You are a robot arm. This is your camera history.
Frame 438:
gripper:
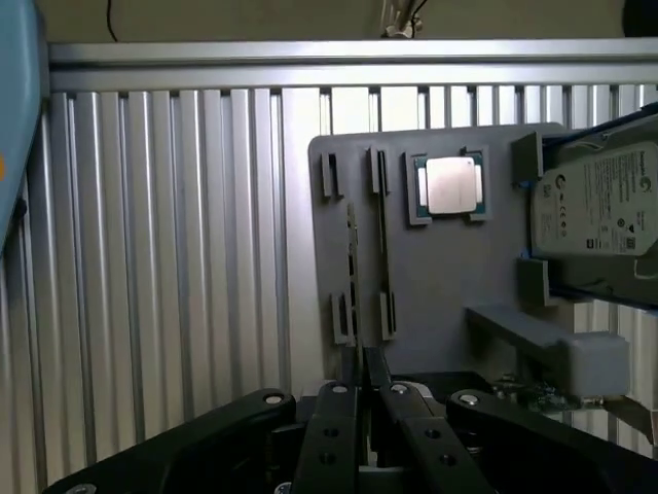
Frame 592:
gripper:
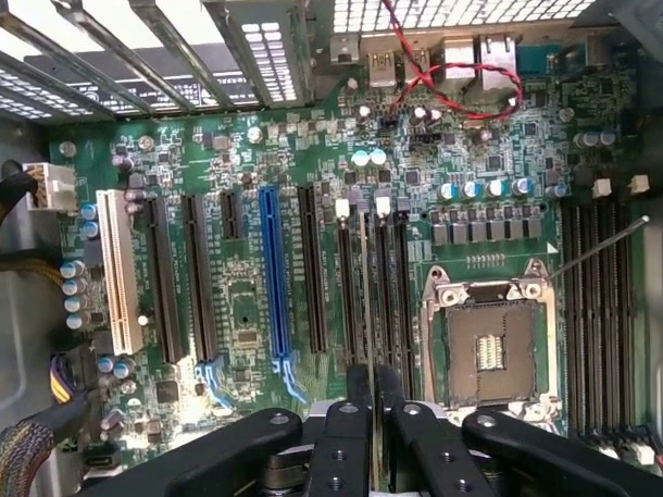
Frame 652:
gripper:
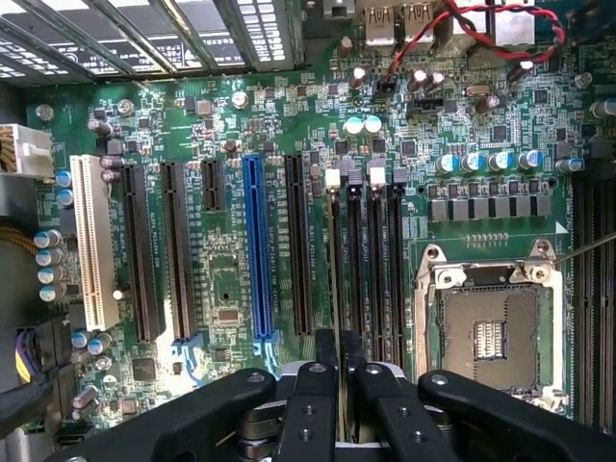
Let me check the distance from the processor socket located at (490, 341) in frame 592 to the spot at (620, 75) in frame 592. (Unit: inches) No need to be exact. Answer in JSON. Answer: {"answer_in": 7}
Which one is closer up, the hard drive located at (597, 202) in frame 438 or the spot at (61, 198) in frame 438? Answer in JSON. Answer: {"answer": "hard drive located at (597, 202) in frame 438"}
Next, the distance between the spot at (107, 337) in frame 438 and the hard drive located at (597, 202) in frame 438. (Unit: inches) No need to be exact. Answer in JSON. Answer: {"answer_in": 14}
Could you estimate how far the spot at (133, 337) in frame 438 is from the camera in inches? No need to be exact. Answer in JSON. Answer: {"answer_in": 13}
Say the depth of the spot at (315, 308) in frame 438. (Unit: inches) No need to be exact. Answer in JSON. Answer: {"answer_in": 13}
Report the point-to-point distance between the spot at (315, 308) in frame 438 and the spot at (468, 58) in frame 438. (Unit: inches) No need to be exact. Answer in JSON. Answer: {"answer_in": 9}
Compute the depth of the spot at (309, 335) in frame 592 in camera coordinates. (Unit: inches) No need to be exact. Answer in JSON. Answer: {"answer_in": 9}
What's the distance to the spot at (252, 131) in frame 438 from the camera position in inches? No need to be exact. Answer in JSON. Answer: {"answer_in": 13}
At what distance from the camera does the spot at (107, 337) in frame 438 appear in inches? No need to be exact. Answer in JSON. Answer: {"answer_in": 13}
